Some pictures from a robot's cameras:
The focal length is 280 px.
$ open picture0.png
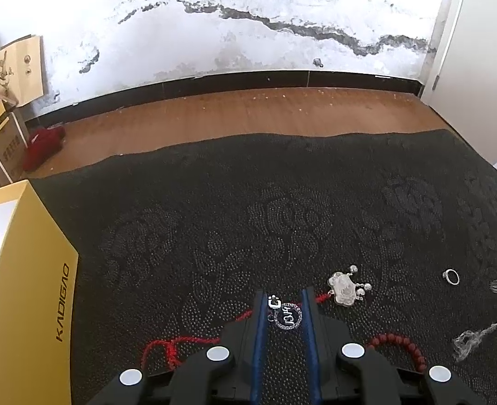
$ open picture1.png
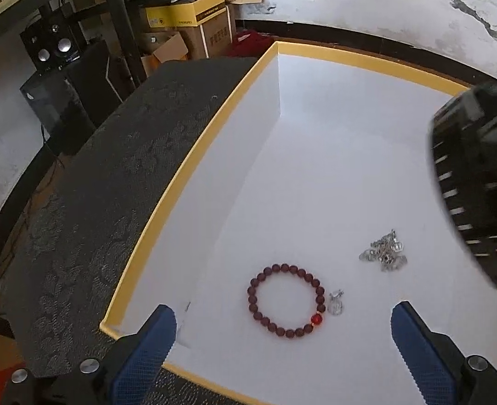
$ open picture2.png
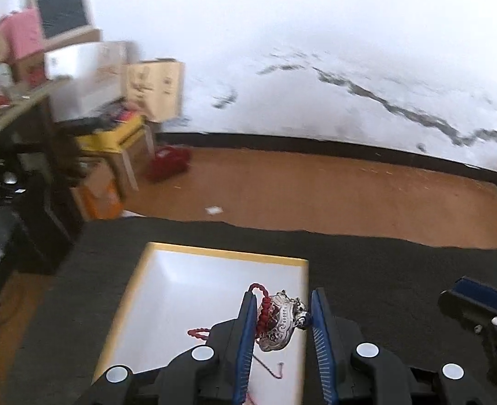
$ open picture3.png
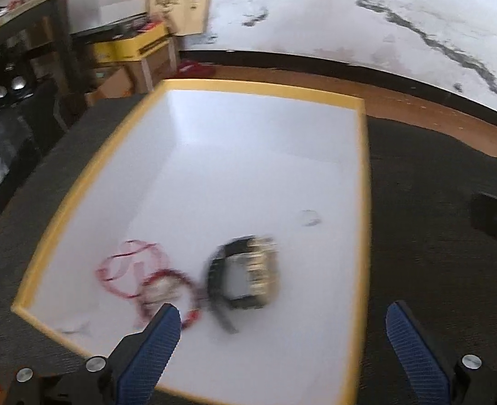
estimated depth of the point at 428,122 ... 120.8cm
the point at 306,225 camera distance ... 30.3cm
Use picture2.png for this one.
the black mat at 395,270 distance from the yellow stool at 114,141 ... 120.4cm
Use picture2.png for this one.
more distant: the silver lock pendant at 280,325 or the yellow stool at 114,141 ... the yellow stool
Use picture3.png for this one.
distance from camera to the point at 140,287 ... 26.5cm
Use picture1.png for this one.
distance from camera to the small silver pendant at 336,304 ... 21.6cm
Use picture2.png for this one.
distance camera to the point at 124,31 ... 133.2cm
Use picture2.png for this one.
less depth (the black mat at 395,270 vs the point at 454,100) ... the black mat at 395,270
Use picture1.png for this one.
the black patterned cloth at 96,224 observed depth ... 29.7cm
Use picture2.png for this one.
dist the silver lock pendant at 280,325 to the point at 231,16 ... 152.5cm
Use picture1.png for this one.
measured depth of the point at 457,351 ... 6.1cm
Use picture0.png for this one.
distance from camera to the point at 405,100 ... 150.0cm
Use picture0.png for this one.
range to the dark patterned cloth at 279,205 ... 29.9cm
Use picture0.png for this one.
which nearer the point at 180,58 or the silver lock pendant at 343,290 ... the silver lock pendant at 343,290
